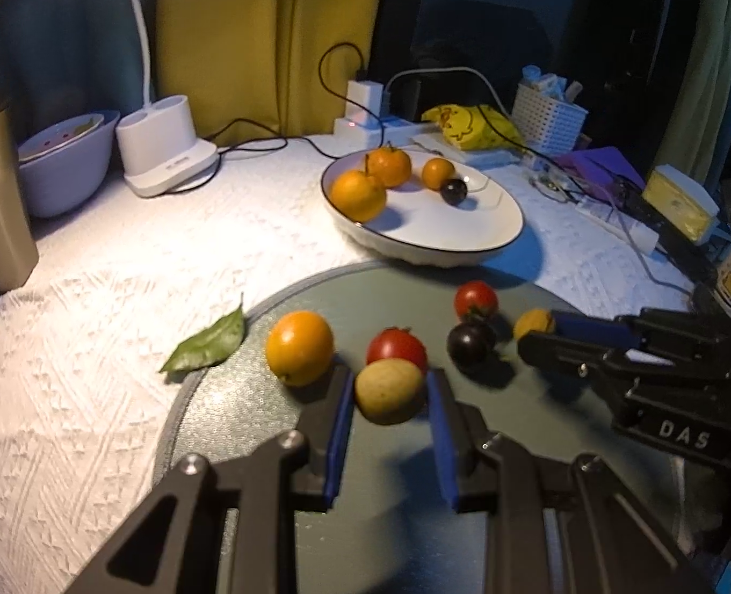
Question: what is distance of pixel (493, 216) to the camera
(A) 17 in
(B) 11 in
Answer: (B)

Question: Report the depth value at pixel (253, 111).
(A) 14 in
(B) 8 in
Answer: (A)

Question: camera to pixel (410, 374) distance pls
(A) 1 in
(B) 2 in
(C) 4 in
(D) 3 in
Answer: (C)

